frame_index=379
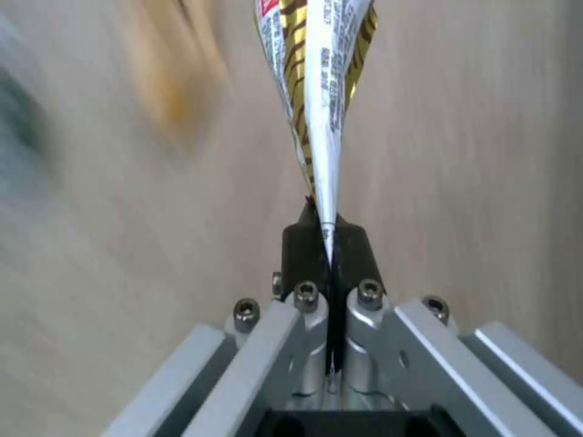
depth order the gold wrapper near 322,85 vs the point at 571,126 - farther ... the point at 571,126
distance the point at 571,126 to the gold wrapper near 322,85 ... 14.5 inches
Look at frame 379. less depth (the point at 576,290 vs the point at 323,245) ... the point at 323,245
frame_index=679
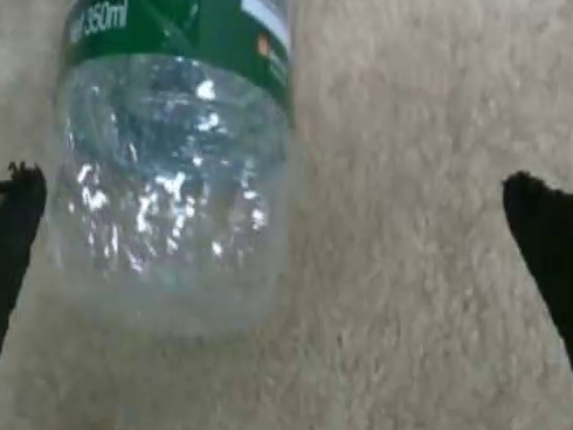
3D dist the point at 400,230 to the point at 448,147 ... 1.0 inches
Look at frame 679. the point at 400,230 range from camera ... 6.9 inches
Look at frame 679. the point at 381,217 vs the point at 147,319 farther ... the point at 381,217
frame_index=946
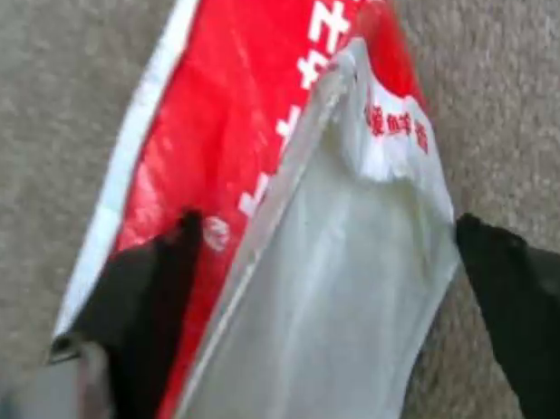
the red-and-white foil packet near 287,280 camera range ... 4.3 inches
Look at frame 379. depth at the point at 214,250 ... 12.7 inches
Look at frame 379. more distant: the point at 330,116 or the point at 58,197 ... the point at 58,197
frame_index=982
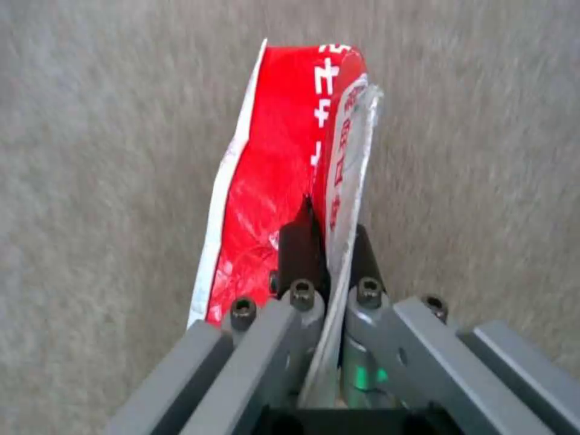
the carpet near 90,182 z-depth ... 7.7 inches
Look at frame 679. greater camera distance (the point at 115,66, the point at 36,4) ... the point at 36,4
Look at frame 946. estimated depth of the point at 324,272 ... 4.4 inches
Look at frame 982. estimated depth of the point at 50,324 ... 7.1 inches
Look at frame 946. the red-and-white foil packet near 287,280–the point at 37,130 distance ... 3.6 inches
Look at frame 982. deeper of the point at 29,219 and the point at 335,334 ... the point at 29,219
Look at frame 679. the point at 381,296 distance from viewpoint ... 6.7 inches
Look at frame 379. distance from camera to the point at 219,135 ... 13.4 inches
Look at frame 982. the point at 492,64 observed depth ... 7.7 inches
